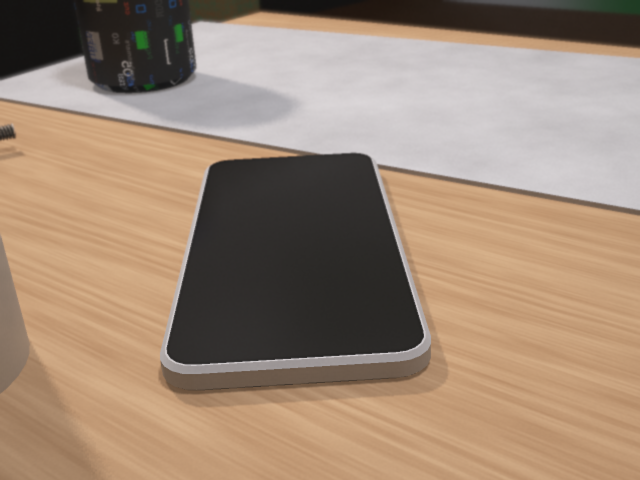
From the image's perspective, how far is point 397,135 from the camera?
14.12 inches

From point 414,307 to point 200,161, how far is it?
0.167 meters

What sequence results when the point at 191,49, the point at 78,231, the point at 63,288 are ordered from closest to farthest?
the point at 63,288 → the point at 78,231 → the point at 191,49

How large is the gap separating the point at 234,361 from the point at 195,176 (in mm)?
153

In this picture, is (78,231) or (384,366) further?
(78,231)

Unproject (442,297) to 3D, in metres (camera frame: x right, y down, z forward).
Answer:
(0.038, 0.018, 0.231)

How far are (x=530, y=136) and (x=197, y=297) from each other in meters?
0.198

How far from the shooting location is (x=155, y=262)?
0.850 feet

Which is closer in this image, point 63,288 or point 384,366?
point 384,366

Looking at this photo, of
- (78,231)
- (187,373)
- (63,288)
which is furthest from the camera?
(78,231)

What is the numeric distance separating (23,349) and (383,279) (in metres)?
0.105

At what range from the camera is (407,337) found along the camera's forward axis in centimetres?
19.8

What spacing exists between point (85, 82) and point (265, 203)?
247 millimetres

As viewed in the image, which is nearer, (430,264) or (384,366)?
(384,366)

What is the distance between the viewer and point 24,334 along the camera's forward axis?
21.0cm

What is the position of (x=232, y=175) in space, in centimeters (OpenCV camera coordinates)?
(-3.6, -2.6, 30.6)

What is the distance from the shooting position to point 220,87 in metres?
0.449

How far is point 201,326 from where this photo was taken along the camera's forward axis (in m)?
0.207

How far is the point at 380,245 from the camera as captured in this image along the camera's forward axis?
0.806 feet

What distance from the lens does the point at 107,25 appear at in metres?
0.422

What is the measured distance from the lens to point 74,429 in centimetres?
18.4

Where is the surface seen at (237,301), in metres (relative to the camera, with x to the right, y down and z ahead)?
(-0.024, 0.018, 0.218)

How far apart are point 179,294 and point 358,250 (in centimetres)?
6.0
